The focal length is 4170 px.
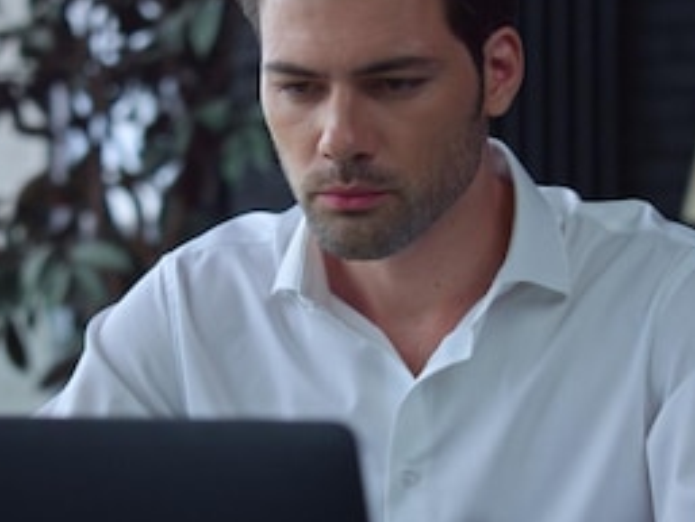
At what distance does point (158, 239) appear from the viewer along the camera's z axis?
26.5ft

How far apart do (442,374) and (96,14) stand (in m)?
4.83

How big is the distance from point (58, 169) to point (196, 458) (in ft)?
21.1

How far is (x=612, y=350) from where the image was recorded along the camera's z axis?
3.53 m

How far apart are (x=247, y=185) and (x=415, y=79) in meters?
5.44

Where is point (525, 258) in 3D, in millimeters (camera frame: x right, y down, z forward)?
(153, -2, 3584)

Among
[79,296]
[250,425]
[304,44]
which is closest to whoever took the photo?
[250,425]

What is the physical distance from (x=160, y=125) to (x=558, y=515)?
481cm

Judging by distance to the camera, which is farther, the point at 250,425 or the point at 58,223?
the point at 58,223

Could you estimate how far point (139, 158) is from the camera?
26.8 ft

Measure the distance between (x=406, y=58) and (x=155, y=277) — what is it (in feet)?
1.58

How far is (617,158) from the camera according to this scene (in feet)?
27.9

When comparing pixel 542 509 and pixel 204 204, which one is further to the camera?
pixel 204 204

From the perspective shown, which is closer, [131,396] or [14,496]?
[14,496]

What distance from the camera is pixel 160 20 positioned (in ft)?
26.6

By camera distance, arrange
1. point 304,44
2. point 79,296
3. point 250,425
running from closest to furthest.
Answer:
point 250,425 < point 304,44 < point 79,296

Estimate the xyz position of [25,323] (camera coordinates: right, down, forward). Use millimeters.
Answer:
(-602, 116, 7819)

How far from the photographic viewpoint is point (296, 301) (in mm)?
3688

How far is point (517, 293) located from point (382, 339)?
0.41 feet

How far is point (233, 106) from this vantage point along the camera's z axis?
7892 mm

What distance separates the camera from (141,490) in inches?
77.1

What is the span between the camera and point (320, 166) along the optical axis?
3341 millimetres

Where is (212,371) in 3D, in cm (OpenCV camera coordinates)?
(-12, 10, 369)
